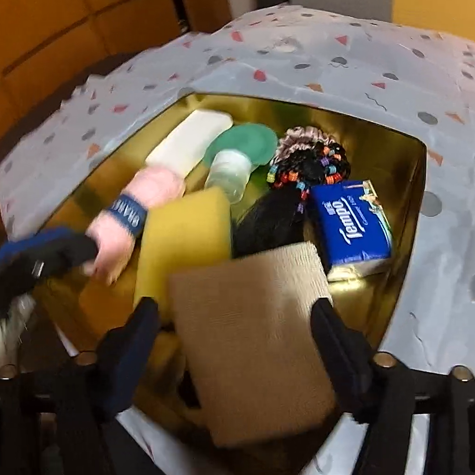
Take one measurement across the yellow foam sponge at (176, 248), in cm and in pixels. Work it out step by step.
True size: about 10.0 cm
Opposite edges: (135, 291), (225, 197)
Size in the image = sqrt((225 - 135)^2 + (291 - 197)^2) = 130 px
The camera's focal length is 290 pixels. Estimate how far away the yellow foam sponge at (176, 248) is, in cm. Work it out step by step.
Distance from the camera = focal length * true size / size in the image = 290 * 10.0 / 130 = 22.3 cm
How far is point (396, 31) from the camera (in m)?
0.531
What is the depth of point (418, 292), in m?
0.183
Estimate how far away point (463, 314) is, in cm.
16.5
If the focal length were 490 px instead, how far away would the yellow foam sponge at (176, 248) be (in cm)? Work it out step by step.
Distance from the camera = focal length * true size / size in the image = 490 * 10.0 / 130 = 37.7 cm
